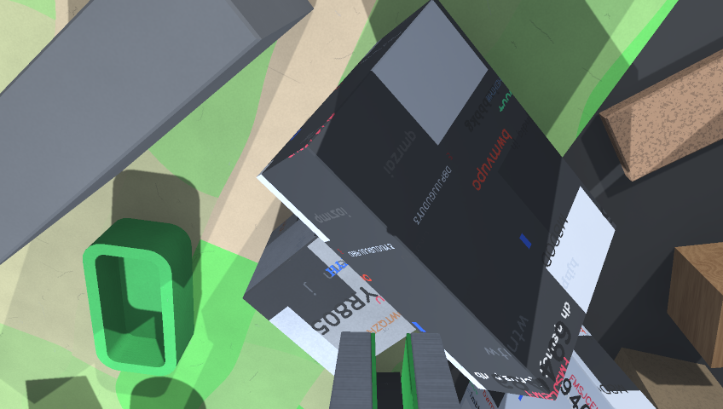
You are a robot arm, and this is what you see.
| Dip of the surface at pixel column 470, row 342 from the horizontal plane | 39 deg |
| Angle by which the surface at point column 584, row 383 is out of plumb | 16 deg |
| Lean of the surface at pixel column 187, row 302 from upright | 0 deg |
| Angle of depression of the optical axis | 64 deg |
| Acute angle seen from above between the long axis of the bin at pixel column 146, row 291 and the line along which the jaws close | 85 deg |
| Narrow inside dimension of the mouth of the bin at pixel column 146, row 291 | 1 in |
